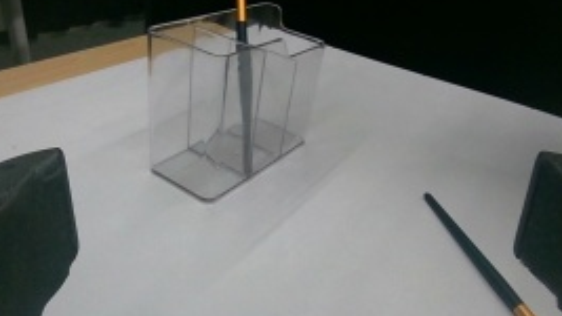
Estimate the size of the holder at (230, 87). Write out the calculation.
Physical size ≈ 12.7 cm
Edges: (235, 12), (238, 184)
Size in the image = √((238 − 235)² + (184 − 12)²) = 172 px
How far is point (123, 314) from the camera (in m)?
0.227
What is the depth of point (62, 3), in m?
2.319
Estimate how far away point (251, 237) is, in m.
0.286
